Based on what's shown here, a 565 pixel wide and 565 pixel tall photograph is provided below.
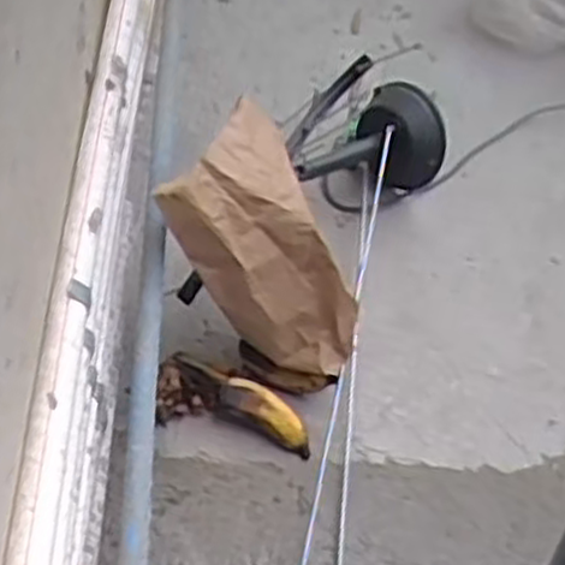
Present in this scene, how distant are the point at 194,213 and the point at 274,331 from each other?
148mm

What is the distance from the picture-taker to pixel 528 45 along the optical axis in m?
1.34

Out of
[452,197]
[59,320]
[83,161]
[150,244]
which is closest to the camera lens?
[59,320]

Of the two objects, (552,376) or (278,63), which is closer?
(552,376)

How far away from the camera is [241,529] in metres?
0.81

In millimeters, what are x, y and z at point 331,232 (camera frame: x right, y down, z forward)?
(55, -56, 1072)

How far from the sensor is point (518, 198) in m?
1.17

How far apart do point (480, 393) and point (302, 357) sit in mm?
214

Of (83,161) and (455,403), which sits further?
(455,403)

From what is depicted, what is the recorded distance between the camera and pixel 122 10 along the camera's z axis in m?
0.81

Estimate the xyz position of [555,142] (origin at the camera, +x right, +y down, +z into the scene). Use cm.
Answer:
(34.5, -17.5, 120.9)

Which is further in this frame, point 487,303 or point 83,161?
point 487,303

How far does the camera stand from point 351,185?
1057 millimetres

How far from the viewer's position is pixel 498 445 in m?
0.90

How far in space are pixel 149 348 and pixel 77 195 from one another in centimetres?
14.1

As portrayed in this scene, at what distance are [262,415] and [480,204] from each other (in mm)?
441

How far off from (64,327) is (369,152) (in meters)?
0.54

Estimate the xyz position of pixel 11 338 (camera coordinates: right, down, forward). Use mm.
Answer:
(-144, 29, 487)

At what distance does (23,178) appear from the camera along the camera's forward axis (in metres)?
0.52

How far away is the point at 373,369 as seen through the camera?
0.94 meters

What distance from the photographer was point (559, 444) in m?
0.91

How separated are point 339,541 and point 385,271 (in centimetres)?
33.0

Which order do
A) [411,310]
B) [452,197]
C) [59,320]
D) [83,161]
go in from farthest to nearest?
[452,197]
[411,310]
[83,161]
[59,320]
